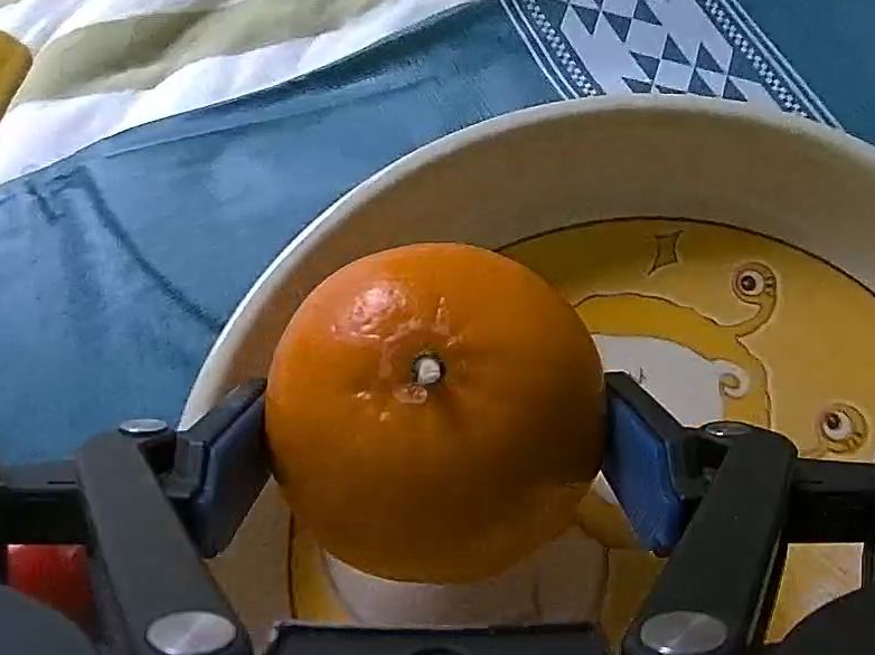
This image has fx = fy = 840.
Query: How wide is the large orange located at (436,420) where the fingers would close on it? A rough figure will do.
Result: 0.05 m wide.
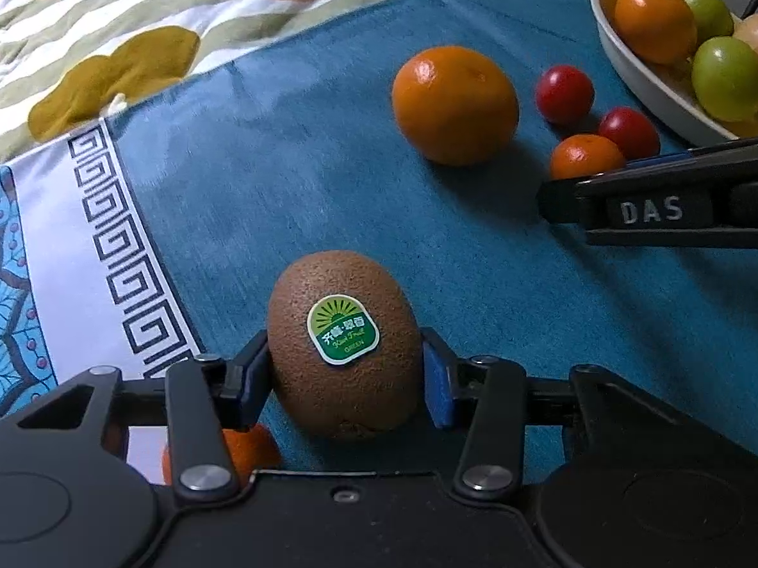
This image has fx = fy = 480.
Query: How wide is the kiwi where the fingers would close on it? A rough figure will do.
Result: 0.04 m wide.
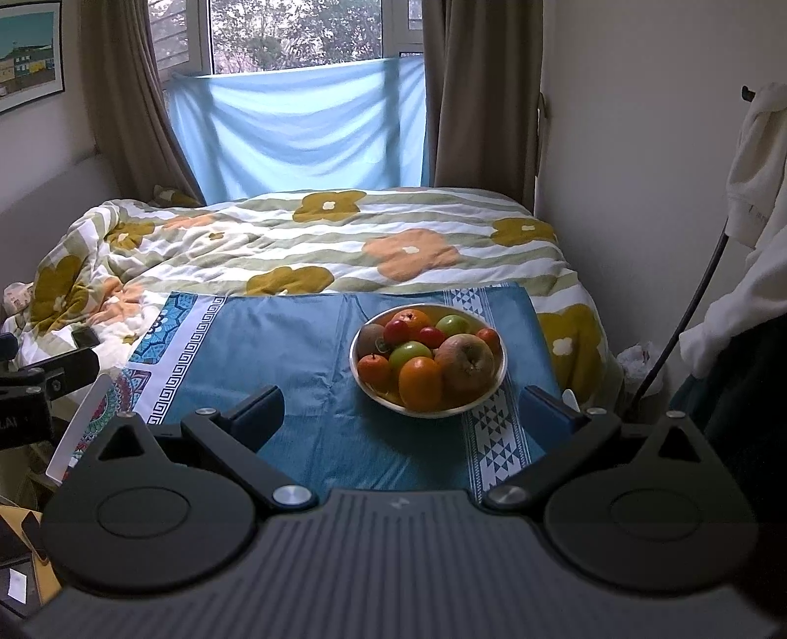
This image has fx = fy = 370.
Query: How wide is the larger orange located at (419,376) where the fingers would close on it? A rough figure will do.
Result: 0.05 m wide.
